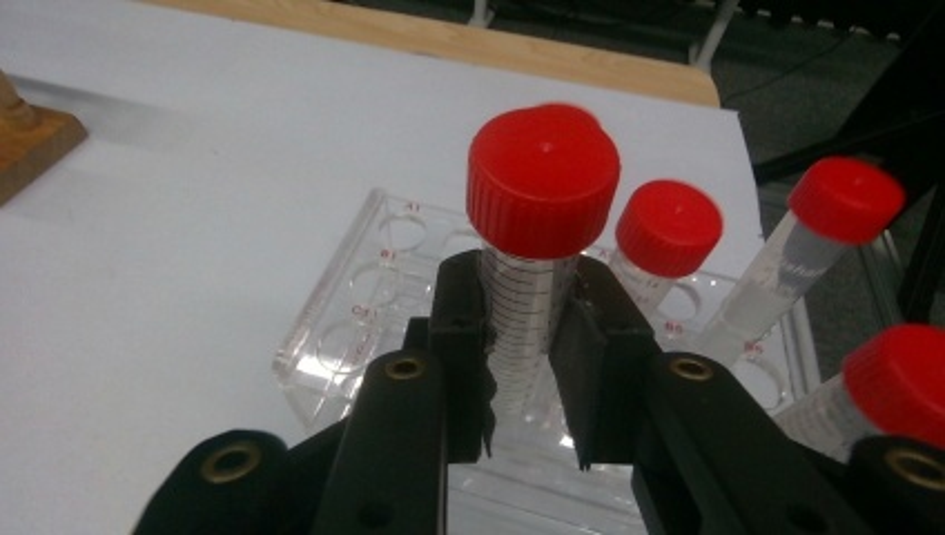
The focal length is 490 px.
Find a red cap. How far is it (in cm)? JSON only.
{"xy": [542, 150], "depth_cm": 5.4}
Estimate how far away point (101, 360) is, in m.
0.21
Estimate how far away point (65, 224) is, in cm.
25.3
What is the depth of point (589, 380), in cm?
7.8
